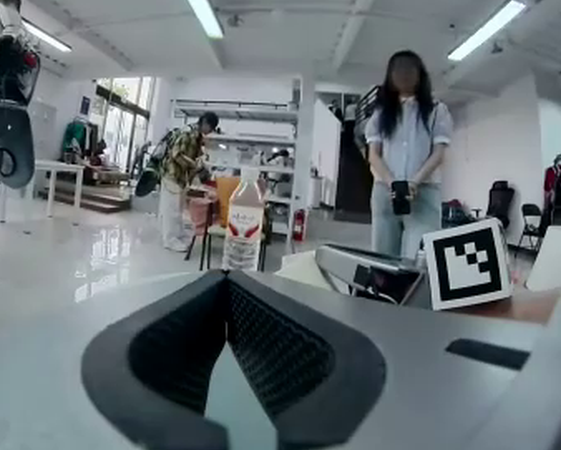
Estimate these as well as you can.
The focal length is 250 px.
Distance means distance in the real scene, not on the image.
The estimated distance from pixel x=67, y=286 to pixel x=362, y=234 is 3.78 m.
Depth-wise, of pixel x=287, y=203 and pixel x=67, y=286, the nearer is pixel x=67, y=286.
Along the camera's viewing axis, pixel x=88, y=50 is 2.76 m out.
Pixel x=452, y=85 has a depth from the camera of 3.59 m.
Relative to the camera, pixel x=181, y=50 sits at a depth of 3.19 m.
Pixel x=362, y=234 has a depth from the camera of 4.03 m.
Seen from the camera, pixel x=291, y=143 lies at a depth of 3.73 m.
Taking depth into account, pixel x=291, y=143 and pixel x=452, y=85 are 3.01 m apart.
